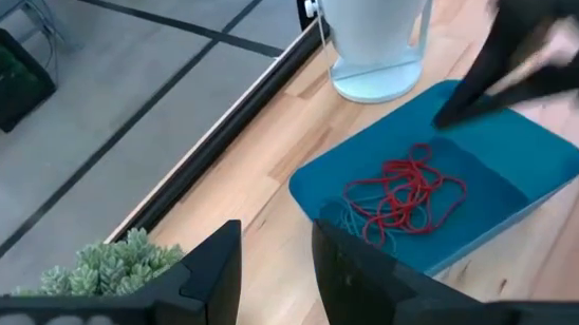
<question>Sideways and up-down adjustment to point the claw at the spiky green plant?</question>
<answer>100 mm to the left / 83 mm down.</answer>
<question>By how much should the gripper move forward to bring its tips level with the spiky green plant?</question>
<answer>102 mm.</answer>
